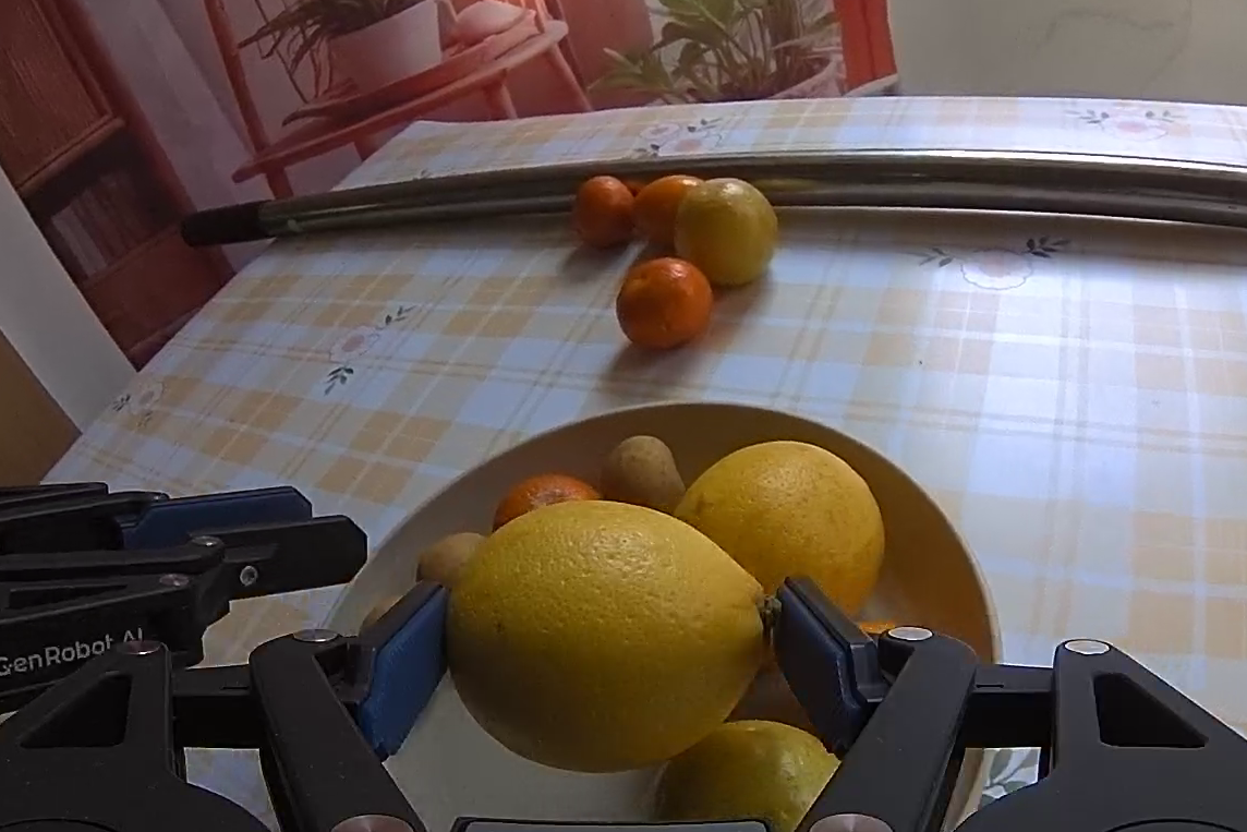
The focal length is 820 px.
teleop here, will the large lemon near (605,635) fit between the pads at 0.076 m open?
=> yes
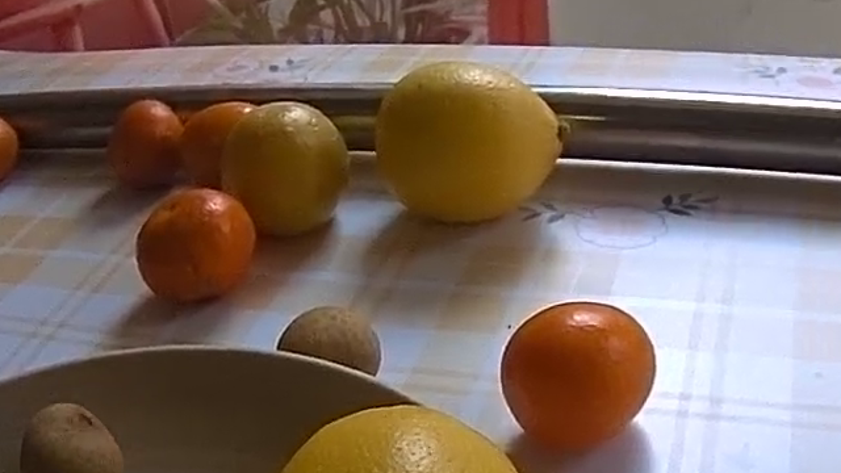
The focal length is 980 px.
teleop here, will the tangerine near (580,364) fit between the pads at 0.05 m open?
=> yes
